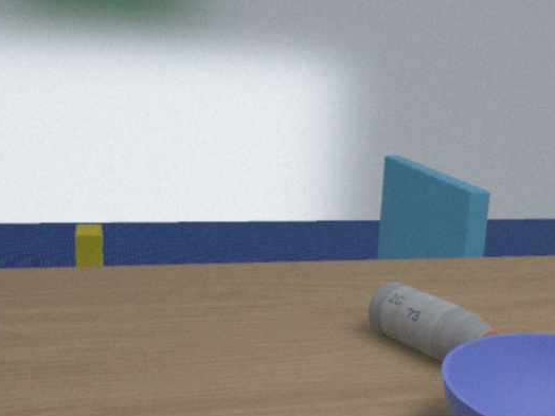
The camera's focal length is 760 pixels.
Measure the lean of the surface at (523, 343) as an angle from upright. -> 12 deg
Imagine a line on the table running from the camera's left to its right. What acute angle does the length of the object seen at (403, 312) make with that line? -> 57 deg
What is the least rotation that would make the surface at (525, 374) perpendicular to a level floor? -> 35 deg
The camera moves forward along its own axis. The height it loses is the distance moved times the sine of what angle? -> 12 deg
